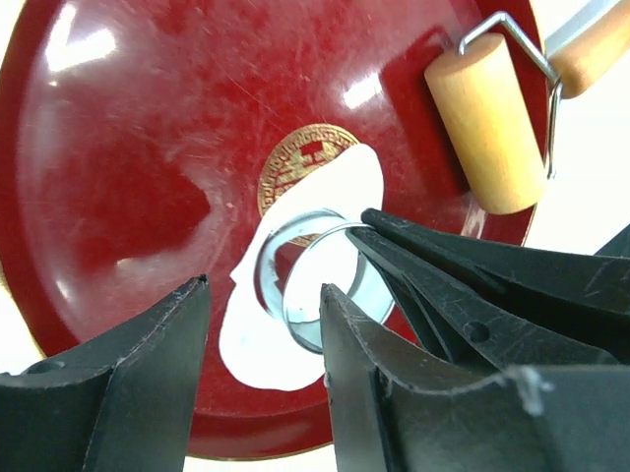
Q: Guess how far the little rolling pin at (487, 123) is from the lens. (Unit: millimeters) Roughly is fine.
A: approximately 232 mm
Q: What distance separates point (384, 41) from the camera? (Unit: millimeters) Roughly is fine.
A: approximately 228 mm
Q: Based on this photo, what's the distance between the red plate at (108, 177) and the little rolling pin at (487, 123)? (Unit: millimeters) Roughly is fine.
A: approximately 191 mm
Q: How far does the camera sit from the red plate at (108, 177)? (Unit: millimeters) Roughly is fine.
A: approximately 179 mm
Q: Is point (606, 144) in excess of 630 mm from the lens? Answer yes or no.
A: no
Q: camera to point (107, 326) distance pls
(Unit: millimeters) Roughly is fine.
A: approximately 196 mm
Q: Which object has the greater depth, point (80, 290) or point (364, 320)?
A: point (80, 290)
